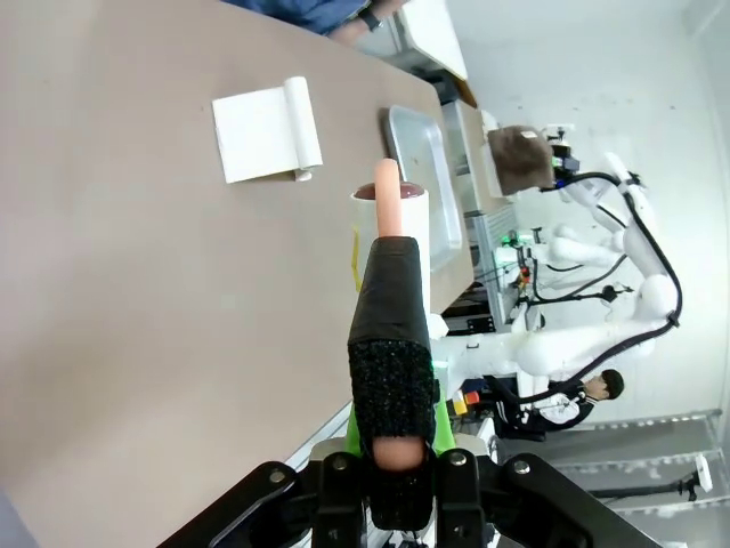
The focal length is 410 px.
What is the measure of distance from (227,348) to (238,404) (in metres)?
0.06

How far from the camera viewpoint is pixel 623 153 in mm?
2947

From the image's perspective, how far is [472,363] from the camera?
1.06 metres

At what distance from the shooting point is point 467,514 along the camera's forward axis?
8.0cm

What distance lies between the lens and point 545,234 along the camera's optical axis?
291.5 cm

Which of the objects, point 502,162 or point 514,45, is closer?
point 502,162

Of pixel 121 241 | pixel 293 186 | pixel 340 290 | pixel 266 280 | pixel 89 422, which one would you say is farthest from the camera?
pixel 340 290

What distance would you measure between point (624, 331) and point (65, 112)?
1.10 meters

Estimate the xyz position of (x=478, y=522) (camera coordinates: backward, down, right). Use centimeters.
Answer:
(-7.8, 5.3, 2.5)

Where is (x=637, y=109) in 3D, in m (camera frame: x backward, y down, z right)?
(-2.769, -1.450, 2.309)

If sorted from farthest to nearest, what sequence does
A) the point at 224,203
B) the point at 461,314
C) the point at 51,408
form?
1. the point at 461,314
2. the point at 224,203
3. the point at 51,408

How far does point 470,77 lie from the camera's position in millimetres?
3428

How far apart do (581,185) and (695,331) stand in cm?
322.1

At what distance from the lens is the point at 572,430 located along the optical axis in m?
3.85

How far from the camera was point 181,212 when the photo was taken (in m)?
0.39

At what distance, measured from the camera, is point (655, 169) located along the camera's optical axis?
9.279ft

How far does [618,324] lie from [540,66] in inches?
122.17

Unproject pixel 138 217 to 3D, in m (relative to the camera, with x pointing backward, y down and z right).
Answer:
(-0.350, -0.059, -0.214)

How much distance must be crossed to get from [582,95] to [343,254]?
339.8 cm

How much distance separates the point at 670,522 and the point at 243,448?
11.298 ft

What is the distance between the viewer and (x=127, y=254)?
1.104ft

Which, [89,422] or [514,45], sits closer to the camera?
[89,422]

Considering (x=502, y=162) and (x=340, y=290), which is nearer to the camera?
(x=340, y=290)
